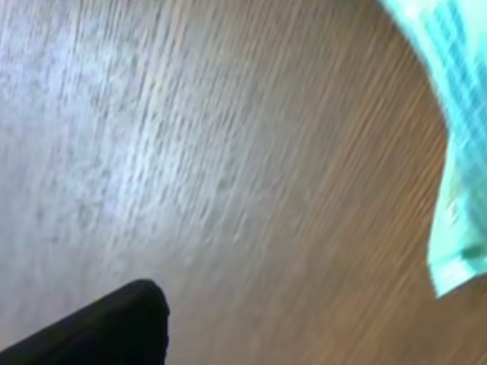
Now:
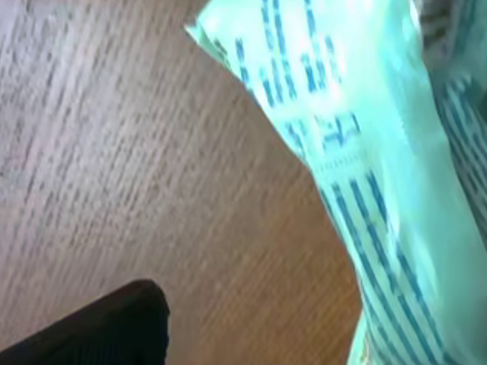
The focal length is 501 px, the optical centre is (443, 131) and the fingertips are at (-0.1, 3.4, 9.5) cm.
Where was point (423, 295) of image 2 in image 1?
out of view
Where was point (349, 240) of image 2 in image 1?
[436, 63]
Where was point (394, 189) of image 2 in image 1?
[471, 7]
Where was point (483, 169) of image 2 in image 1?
out of view
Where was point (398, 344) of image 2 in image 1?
[482, 164]
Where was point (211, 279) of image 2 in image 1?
[300, 191]
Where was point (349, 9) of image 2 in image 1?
out of view
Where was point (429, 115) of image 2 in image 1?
out of view
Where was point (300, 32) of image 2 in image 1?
out of view
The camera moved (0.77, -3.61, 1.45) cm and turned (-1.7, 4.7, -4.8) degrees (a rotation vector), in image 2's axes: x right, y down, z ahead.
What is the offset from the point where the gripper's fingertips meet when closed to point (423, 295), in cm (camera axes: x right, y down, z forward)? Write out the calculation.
Match in image 1: out of view, so can't triangulate
Depth ≈ 8.8 cm
Right of the camera = (x − centre x) × depth / focal length = (423 − 443) × 8.8 / 501 = -0.4 cm
Down from the camera = (y − centre y) × depth / focal length = (295 − 131) × 8.8 / 501 = 2.9 cm
Offset = (right, down, depth) − fingertips = (-0.4, 2.9, 8.8) − (-0.1, 3.4, 9.5) = (-0.3, -0.5, -0.7) cm
Is that point where the fingertips would close? yes
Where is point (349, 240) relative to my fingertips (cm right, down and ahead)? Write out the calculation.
Match in image 1: (436, 63)
Lens distortion: small
With the camera's turn undone = (436, 63) rotated by (1.7, -4.7, 4.8) degrees = (401, 45)
Shift in y = 45 − 240 = -195 px
Pixels from centre = 45 − 131 = -86 px
Depth = (focal length × move down − pixels from centre × move ahead) / shift = (501 × (-3.61) − (-86) × 1.45) / (-195) = (-1808.61 − (-124.7)) / (-195) = -1683.91 / (-195) = 8.6 cm
Right of the camera = (x − centre x) × depth / focal length = (349 − 443) × 8.6 / 501 = -1.6 cm
Down from the camera = (y − centre y) × depth / focal length = (240 − 131) × 8.6 / 501 = 1.9 cm
Offset = (right, down, depth) − fingertips = (-1.6, 1.9, 8.6) − (-0.1, 3.4, 9.5) = (-1.5, -1.5, -0.9) cm
Is that point where the fingertips would close? maybe
